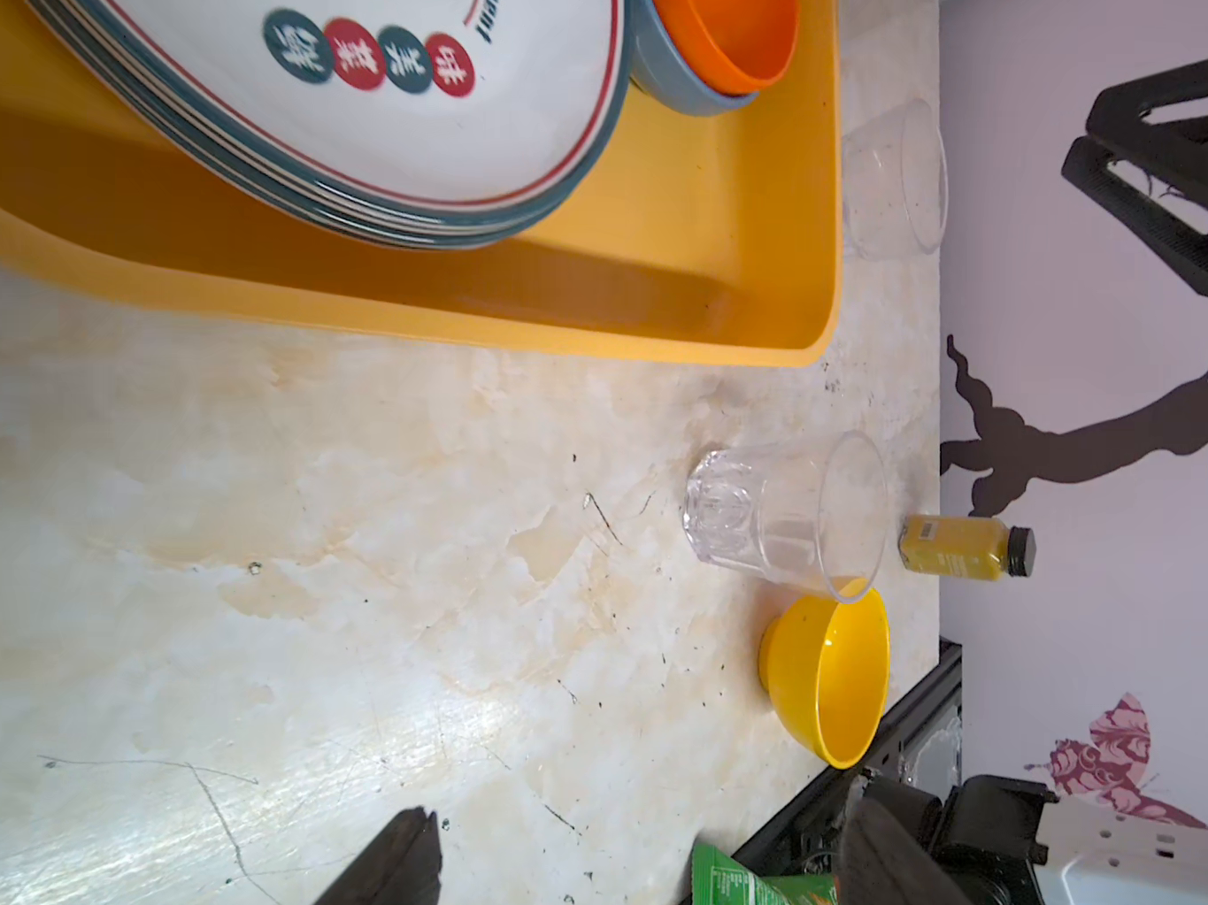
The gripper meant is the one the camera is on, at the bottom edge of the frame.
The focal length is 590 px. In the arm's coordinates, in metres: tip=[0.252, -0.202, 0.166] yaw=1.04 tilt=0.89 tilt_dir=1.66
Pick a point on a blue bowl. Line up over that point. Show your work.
Blue bowl: at (680, 88)
Going straight down, the gripper lands at: (302, 663)
Error right in the image: about 0.149 m
Error up in the image: about 0.231 m
Image right, in the arm's axes = (cos(yaw), sin(yaw)) = (cos(1.04), sin(1.04)) = (0.506, 0.862)
Image up, in the arm's axes = (-sin(yaw), cos(yaw)) = (-0.862, 0.506)
Move = error right * image right + error up * image up = 0.149 * (0.506, 0.862) + 0.231 * (-0.862, 0.506) = (-0.124, 0.245) m
New position = tip + move = (0.252, -0.202) + (-0.124, 0.245) = (0.128, 0.043) m
Length of the move = sqrt((-0.124)^2 + 0.245^2) = 0.275 m
Lined up before the move (within 0.02 m)? 0.275 >= 0.02, so no
